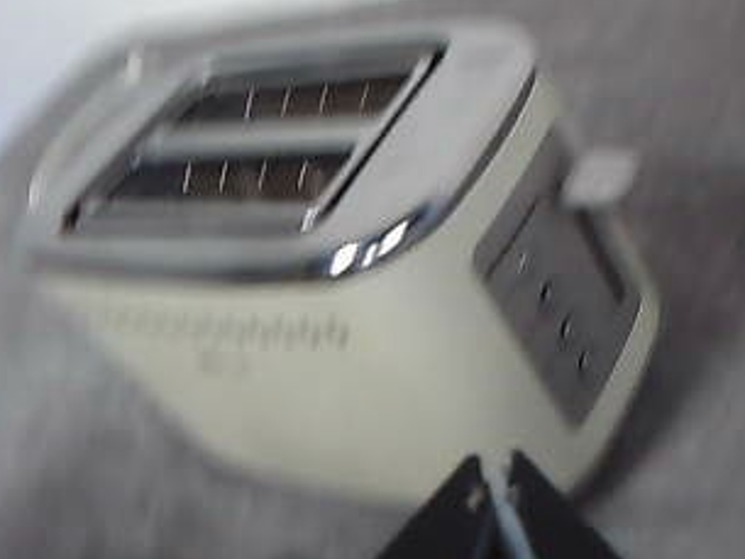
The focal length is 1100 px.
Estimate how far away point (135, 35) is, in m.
1.201
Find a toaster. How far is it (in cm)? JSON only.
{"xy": [348, 250], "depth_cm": 38.1}
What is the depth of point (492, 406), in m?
0.429
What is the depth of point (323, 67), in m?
0.498
